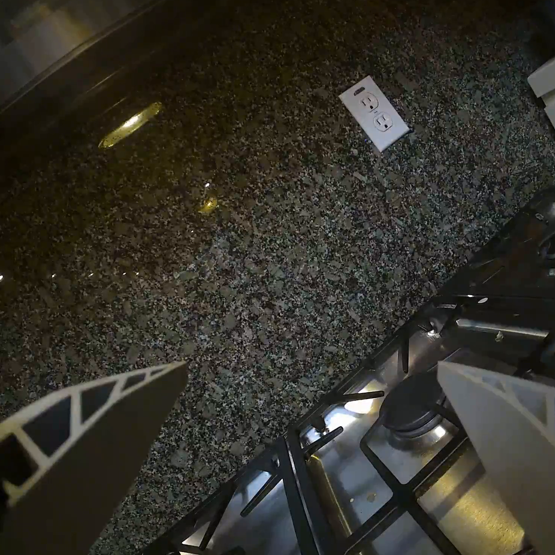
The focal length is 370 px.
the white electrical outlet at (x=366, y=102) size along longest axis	11.1 centimetres
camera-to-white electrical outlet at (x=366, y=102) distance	58.1 centimetres
